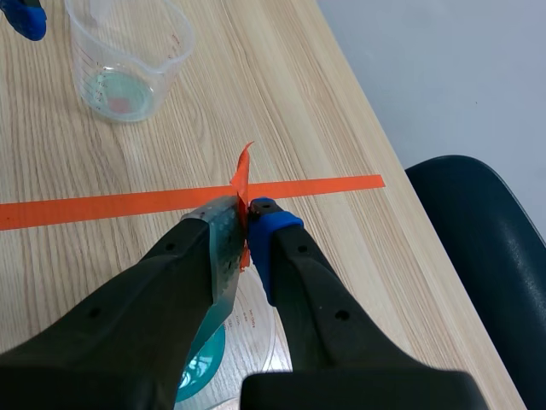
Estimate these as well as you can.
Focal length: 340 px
Q1. Which lies at the greater depth: pixel <185, 109> or pixel <17, 165>?
A1. Pixel <185, 109>

Q2. Does pixel <373, 165> or pixel <333, 39> sit farther from the camera?
A2. Pixel <333, 39>

Q3. Would pixel <25, 219> be more than 12cm from the camera in this shot?
A3. Yes

Q4. Along the viewing direction, how far away is pixel <134, 26>? Give it in centimeters.
A4. 31.9cm

